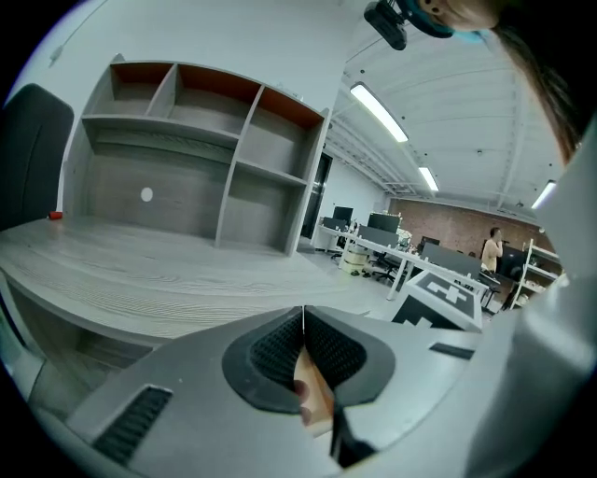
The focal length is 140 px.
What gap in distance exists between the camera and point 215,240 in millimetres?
391

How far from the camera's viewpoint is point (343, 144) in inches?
115.34

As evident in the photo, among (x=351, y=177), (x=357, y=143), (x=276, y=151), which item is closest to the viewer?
(x=276, y=151)

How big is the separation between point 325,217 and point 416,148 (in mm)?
2560

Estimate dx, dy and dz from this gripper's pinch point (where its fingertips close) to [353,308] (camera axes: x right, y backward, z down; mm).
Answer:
(104, -161, 96)

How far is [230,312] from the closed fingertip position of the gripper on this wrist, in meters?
0.139

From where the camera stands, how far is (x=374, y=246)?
222.7 centimetres

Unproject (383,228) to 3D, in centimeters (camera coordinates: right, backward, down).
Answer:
(144.0, -222.2, -16.7)

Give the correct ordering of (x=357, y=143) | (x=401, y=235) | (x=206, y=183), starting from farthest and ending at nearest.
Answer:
(x=401, y=235), (x=357, y=143), (x=206, y=183)

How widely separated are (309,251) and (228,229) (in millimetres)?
3081

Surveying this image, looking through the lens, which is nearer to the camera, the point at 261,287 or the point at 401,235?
the point at 261,287

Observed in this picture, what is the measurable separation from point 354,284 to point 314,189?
249.3 cm

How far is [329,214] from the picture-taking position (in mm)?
3787

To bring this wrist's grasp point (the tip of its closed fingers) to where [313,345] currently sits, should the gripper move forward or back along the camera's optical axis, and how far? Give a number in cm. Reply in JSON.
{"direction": "back", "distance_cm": 2.3}

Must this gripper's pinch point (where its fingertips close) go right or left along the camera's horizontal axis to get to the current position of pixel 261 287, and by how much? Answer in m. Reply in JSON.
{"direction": "left", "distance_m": 0.085}

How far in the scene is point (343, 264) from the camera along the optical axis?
2867mm

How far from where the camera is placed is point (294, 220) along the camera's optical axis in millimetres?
527

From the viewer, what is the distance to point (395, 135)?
5.162 feet

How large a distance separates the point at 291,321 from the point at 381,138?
3.368 meters

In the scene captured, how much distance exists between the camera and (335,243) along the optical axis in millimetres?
3953

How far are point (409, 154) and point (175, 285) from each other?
3583 millimetres

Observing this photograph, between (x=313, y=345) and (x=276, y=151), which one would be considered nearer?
(x=313, y=345)

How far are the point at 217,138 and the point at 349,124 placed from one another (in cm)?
281.8

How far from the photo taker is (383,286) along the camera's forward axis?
2453mm

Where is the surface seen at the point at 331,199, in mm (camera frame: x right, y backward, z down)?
(854, -3706, -1050)

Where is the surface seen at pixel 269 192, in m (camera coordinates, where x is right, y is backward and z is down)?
(-0.125, -0.547, -0.182)

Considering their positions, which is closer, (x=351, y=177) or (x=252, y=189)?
(x=252, y=189)
